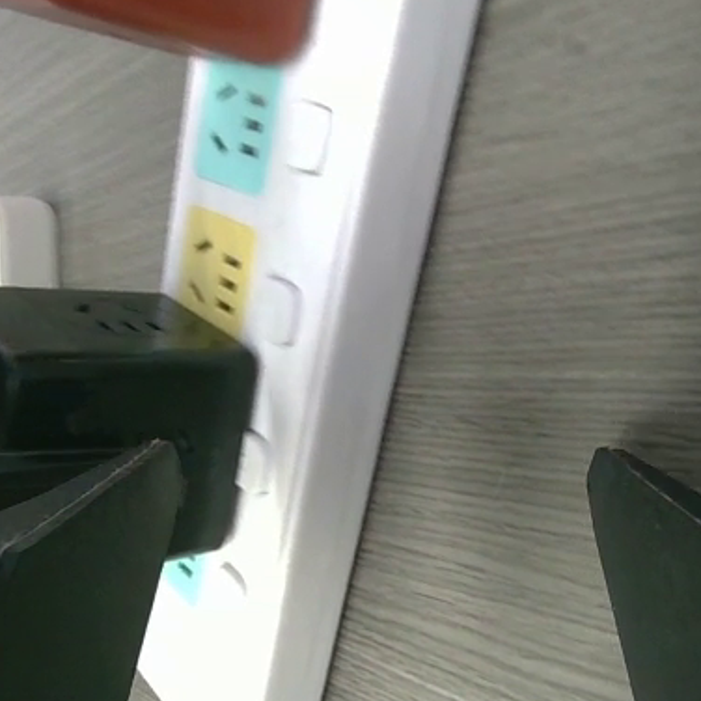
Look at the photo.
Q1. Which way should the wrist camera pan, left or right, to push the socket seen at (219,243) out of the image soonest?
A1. right

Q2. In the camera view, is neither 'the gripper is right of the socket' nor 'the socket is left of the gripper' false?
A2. yes

